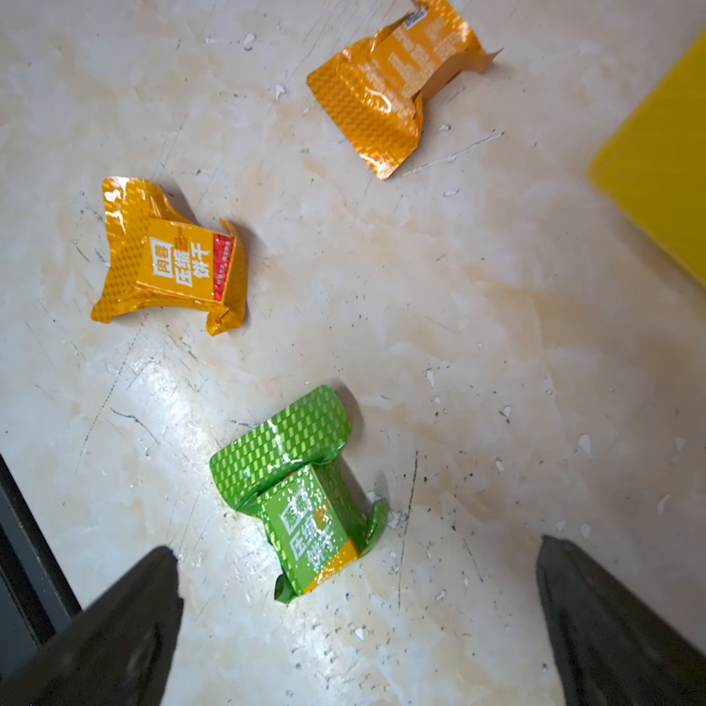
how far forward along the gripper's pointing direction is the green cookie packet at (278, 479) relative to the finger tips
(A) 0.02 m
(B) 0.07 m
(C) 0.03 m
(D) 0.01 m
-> (B)
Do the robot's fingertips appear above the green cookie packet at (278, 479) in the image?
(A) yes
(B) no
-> (B)
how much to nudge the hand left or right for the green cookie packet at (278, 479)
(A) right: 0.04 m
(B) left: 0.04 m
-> (B)
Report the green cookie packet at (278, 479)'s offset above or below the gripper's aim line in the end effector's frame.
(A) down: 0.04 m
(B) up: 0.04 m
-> (A)
